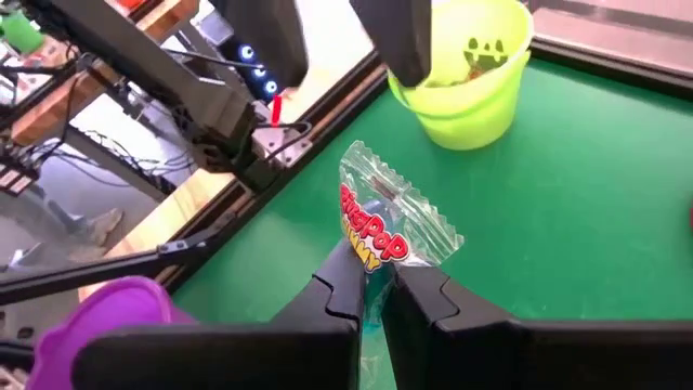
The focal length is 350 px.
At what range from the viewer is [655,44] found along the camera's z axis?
132.6 centimetres

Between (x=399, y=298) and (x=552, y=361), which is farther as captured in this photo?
(x=399, y=298)

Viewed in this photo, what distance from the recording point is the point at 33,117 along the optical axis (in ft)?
3.979

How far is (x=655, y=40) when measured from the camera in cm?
133.4

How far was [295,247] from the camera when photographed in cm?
45.4

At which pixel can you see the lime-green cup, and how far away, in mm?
[467, 66], 449 mm

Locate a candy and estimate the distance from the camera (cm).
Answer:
(392, 221), 9.2 cm

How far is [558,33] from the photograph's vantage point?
1542 millimetres

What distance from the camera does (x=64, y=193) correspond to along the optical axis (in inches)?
89.10

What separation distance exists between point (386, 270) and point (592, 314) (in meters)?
0.297

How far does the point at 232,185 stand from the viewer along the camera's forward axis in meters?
0.544

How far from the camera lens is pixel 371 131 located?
1.664ft

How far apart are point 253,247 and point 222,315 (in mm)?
95

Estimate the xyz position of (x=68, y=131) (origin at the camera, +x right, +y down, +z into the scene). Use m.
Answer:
(-1.016, -0.229, 1.274)

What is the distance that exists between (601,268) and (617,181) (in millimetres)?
93

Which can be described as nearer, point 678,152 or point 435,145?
point 678,152

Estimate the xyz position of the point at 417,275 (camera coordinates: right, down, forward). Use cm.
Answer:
(1.5, 1.8, 7.6)

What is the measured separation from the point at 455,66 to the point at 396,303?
439mm

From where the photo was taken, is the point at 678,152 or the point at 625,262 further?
the point at 678,152
